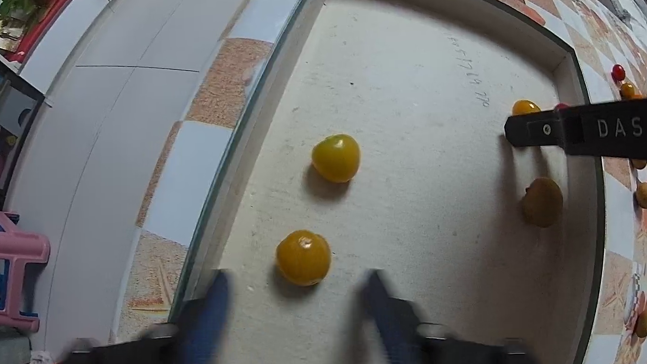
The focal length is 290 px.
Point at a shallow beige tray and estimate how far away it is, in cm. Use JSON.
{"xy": [412, 63], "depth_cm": 15.5}
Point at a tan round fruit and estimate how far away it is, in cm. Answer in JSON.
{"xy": [542, 200], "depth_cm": 11.1}
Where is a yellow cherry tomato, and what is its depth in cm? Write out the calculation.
Location: (303, 253)
Edge pixels: (303, 230), (303, 285)
Size in pixels = 285 - 230 = 55 px
Physical size ≈ 2.3 cm
Depth = focal length × physical size / size in pixels = 290 × 2.3 / 55 = 12.1 cm
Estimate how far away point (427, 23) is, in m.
0.164
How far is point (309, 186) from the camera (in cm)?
14.0
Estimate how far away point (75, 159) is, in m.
0.815
